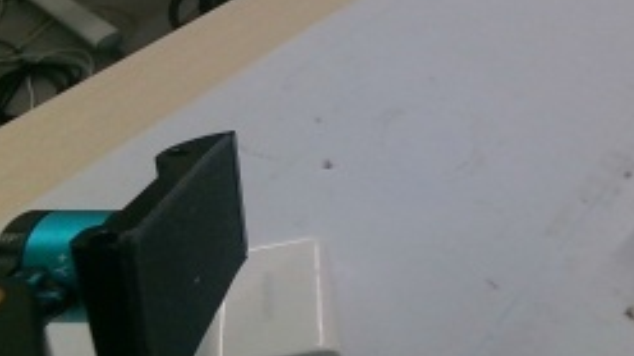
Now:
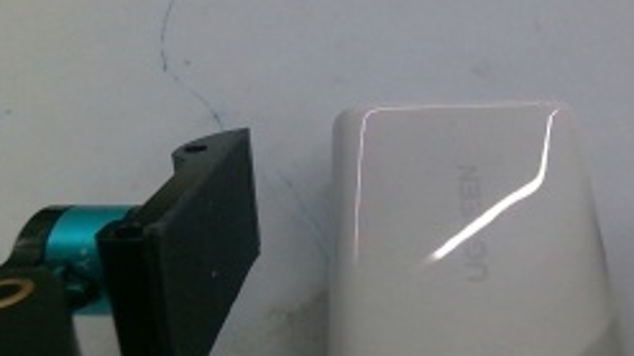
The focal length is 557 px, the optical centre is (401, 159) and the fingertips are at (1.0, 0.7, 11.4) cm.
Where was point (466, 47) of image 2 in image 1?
[293, 211]
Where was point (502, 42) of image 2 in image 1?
[313, 206]
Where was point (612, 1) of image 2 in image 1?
[375, 173]
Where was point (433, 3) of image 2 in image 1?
[274, 190]
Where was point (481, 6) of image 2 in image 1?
[302, 187]
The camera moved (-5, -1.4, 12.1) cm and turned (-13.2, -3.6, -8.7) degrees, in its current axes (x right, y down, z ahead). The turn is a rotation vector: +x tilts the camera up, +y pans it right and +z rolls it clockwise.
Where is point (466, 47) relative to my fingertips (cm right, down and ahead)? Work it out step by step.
Match in image 1: (293, 211)
Lens distortion: small
With the camera's turn undone = (293, 211) rotated by (13.2, 3.6, 8.7) degrees = (331, 68)
Shift in x = 331 - 466 = -135 px
Pixels from centre = 331 - 401 = -70 px
Depth = (focal length * move right - pixels from centre * move ahead) / shift = (557 * (-5) - (-70) * 12.1) / (-135) = (-2785 - (-847)) / (-135) = -1938 / (-135) = 14.4 cm
Right of the camera = (x - centre x) * depth / focal length = (466 - 401) * 14.4 / 557 = 1.7 cm
Down from the camera = (y - centre y) * depth / focal length = (47 - 159) * 14.4 / 557 = -2.9 cm
Offset = (right, down, depth) - fingertips = (1.7, -2.9, 14.4) - (1.0, 0.7, 11.4) = (0.7, -3.6, 3.0) cm
Between the fingers? no
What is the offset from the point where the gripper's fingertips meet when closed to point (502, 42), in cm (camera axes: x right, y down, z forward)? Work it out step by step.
Match in image 1: (313, 206)
Lens distortion: small
With the camera's turn undone = (313, 206) rotated by (13.2, 3.6, 8.7) degrees = (352, 66)
Shift in x = 352 - 502 = -150 px
Pixels from centre = 352 - 401 = -49 px
Depth = (focal length * move right - pixels from centre * move ahead) / shift = (557 * (-5) - (-49) * 12.1) / (-150) = (-2785 - (-592.9)) / (-150) = -2192.1 / (-150) = 14.6 cm
Right of the camera = (x - centre x) * depth / focal length = (502 - 401) * 14.6 / 557 = 2.6 cm
Down from the camera = (y - centre y) * depth / focal length = (42 - 159) * 14.6 / 557 = -3.1 cm
Offset = (right, down, depth) - fingertips = (2.6, -3.1, 14.6) - (1.0, 0.7, 11.4) = (1.6, -3.8, 3.2) cm
Between the fingers? no
